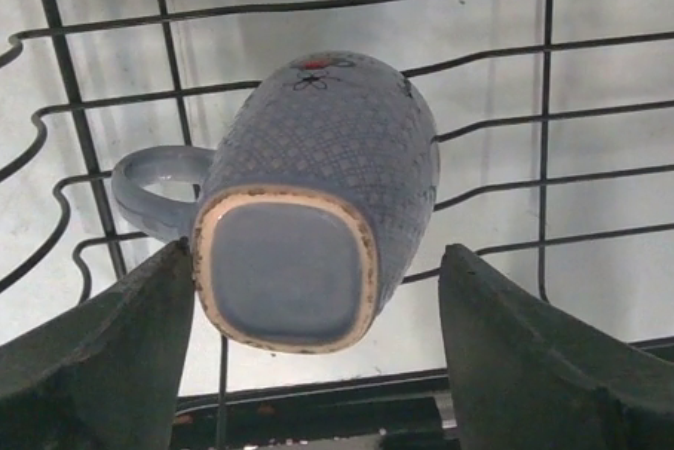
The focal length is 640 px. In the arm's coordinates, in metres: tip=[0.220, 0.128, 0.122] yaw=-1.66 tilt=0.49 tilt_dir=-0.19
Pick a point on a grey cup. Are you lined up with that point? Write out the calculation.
Grey cup: at (306, 219)
Spot straight below the gripper: (316, 258)
Error right in the image ≈ -0.002 m
Error up in the image ≈ 0.016 m
Image right, in the arm's axes = (cos(yaw), sin(yaw)) = (cos(-1.66), sin(-1.66)) = (-0.089, -0.996)
Image up, in the arm's axes = (-sin(yaw), cos(yaw)) = (0.996, -0.089)
Move = error right * image right + error up * image up = -0.002 * (-0.089, -0.996) + 0.016 * (0.996, -0.089) = (0.016, 0.001) m
Goal = tip + move = (0.220, 0.128) + (0.016, 0.001) = (0.236, 0.129) m
Length of the move = sqrt(0.016^2 + 0.001^2) = 0.016 m
Lined up (within 0.02 m)? 0.016 < 0.02, so yes
